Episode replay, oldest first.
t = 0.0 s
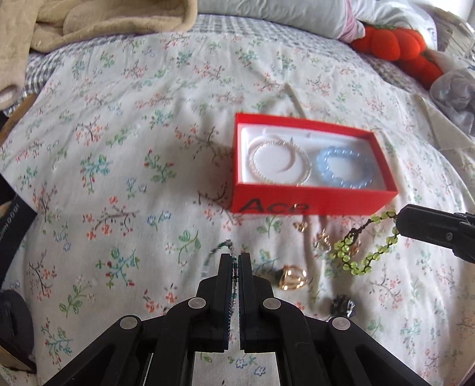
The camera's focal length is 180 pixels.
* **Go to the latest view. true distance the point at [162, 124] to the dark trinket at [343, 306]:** 30 centimetres.
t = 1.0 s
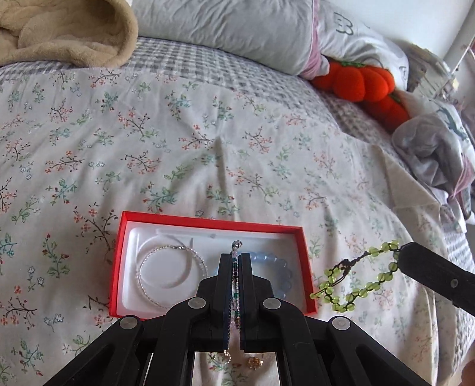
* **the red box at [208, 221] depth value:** 20 centimetres.
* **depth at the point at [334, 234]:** 30 centimetres.
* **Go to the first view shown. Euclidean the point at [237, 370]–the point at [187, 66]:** 48 centimetres.
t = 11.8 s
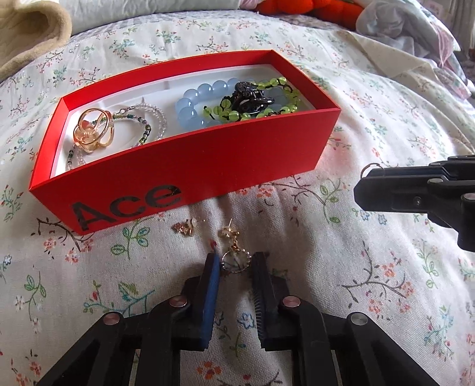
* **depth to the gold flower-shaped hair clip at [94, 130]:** 12 centimetres.
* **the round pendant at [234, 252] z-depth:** 12 centimetres.
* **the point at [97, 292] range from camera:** 10 centimetres.
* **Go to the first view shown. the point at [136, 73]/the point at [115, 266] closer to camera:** The point at [115, 266].
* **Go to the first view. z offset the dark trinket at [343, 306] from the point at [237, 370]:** 4 centimetres.
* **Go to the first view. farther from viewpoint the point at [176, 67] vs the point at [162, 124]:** The point at [176, 67].
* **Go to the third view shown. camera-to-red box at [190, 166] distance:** 11 centimetres.
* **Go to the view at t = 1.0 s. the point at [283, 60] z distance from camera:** 56 centimetres.
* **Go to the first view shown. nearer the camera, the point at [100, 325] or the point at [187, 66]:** The point at [100, 325].
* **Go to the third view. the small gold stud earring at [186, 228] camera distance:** 13 centimetres.
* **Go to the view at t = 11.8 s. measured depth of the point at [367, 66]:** 36 centimetres.
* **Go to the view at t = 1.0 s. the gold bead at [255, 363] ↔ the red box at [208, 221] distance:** 15 centimetres.
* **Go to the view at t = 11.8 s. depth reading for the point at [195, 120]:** 12 centimetres.
